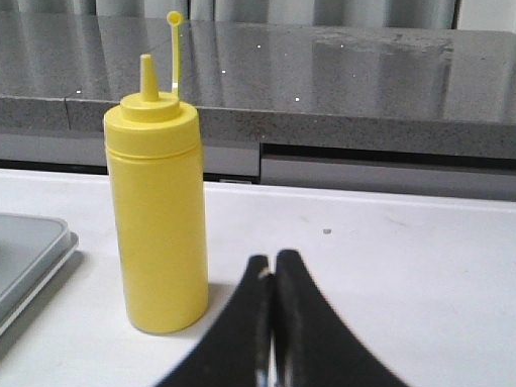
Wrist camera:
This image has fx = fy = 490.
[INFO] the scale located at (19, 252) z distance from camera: 38.8 centimeters
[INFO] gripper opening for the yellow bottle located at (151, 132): 5.7 centimeters
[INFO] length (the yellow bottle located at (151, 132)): 19.5 centimeters
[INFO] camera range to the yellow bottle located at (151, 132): 29.5 centimeters
